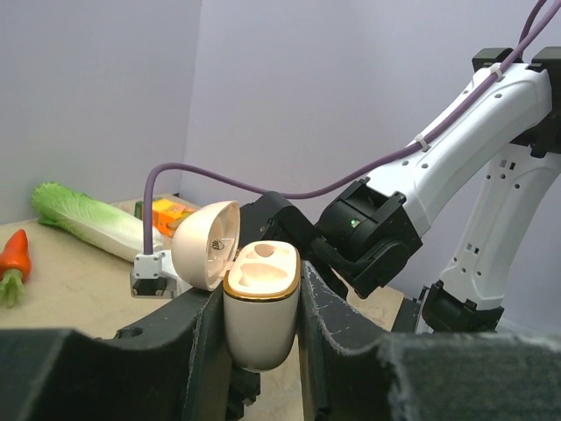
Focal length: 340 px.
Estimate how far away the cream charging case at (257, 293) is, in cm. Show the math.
Actual size: about 5.3 cm
Edge pixels: (202, 208), (291, 346)
Size in the image = sqrt((291 - 202)^2 + (346 - 208)^2) = 164 px
Depth = focal length * actual size / size in the image = 340 * 5.3 / 164 = 11.0 cm
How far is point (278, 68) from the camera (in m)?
0.821
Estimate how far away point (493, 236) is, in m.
0.390
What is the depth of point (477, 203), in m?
0.407
